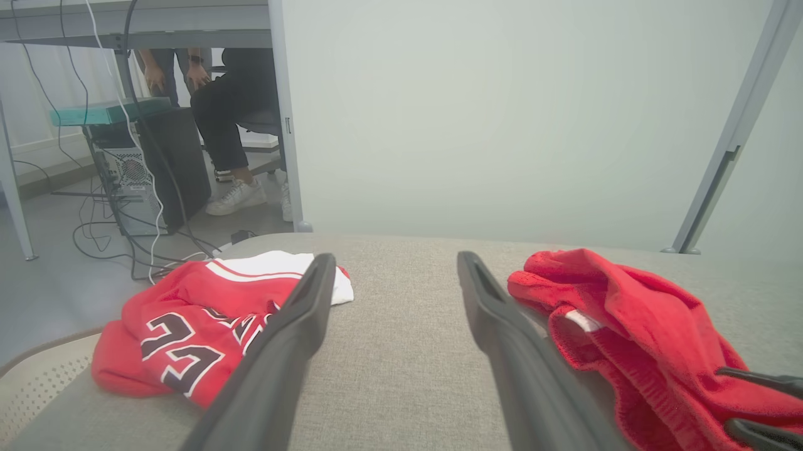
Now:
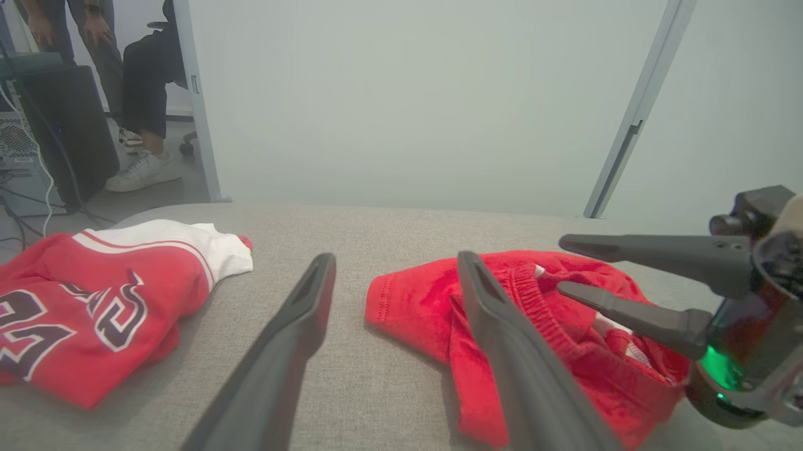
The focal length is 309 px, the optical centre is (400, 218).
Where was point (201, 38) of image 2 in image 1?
[295, 85]
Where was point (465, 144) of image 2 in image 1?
[540, 174]
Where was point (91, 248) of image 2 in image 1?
[223, 277]
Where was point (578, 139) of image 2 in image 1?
[666, 167]
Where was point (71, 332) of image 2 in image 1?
[220, 354]
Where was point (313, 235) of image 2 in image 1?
[402, 267]
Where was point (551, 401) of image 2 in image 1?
on the gripper
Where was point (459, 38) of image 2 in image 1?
[534, 71]
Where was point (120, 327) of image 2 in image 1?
hidden
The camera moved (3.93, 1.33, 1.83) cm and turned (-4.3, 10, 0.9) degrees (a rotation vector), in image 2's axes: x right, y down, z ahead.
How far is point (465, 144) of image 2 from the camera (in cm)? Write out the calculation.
Same point in image 1: (540, 174)
Lens distortion: small
With the camera's turn undone = (540, 174) rotated by (4.3, -10, -0.9) degrees = (480, 152)
Disparity in x = 480 - 465 = 15 px
Pixels from centre = 480 - 400 = 80 px
Depth = (focal length · move right - pixels from centre · move ahead) / disparity = (309 · 3.93 - 80 · 1.83) / 15 = (1214.37 - 146.4) / 15 = 1067.97 / 15 = 71.2 cm
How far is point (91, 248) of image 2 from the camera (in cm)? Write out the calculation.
Same point in image 1: (223, 277)
Lens distortion: too large to triangulate
Depth by eye ≈ 25.0 cm
